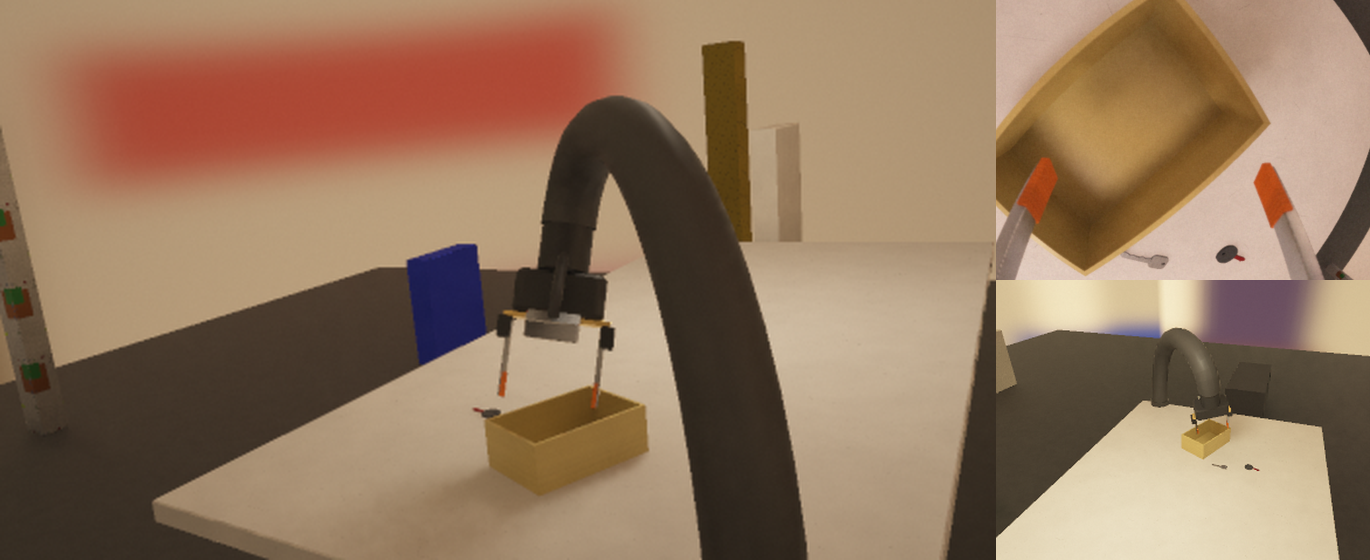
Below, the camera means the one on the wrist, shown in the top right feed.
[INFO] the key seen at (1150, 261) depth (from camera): 19.5 centimeters
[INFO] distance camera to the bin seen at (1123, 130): 15.6 centimeters
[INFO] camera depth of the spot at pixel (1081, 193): 15.8 centimeters
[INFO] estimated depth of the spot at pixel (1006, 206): 9.1 centimeters
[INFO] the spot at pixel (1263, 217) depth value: 23.1 centimeters
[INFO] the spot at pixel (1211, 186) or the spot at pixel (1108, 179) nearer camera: the spot at pixel (1108, 179)
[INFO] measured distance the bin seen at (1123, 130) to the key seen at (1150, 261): 14.3 centimeters
